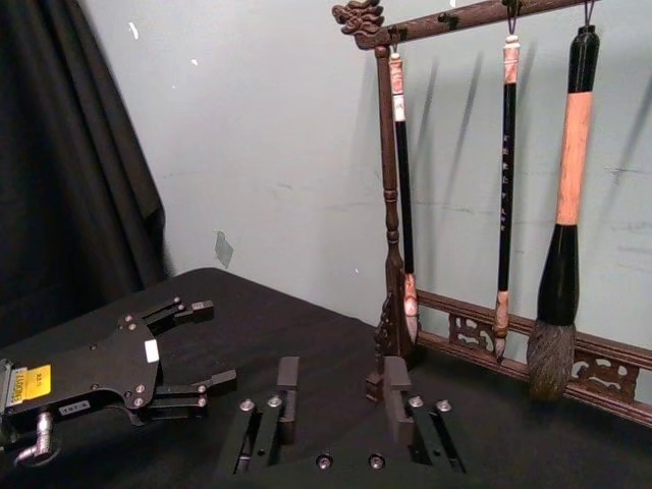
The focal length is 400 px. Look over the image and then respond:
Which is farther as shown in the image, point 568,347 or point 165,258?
point 165,258

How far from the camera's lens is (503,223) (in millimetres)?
291

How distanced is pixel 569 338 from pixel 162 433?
38.1 cm

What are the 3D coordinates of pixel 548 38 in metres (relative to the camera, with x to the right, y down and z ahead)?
(0.166, -0.153, 0.293)

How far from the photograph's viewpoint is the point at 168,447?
387 millimetres

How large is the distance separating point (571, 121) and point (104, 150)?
0.85m

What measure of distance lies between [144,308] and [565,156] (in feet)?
2.10

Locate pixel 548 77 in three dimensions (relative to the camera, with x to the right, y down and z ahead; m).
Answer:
(0.171, -0.127, 0.302)

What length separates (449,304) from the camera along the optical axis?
36.5cm

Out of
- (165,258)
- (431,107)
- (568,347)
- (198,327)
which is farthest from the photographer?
(165,258)

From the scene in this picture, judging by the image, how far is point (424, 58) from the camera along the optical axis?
1.198 ft

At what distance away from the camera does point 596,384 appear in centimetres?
30.0

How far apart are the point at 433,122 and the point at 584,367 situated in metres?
0.24

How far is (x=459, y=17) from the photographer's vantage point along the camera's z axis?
0.896 ft

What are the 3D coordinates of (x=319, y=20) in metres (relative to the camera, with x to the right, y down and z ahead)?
(-0.005, -0.246, 0.437)

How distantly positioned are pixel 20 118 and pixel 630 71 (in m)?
0.97

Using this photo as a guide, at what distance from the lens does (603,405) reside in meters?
0.30

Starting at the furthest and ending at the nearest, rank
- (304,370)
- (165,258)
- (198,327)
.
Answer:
(165,258) > (198,327) > (304,370)

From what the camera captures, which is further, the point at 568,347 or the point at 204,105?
the point at 204,105

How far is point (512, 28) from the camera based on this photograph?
9.87 inches

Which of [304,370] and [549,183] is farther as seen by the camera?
[304,370]

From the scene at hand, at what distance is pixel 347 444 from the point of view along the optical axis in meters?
0.36

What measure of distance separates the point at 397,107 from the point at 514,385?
29.4cm
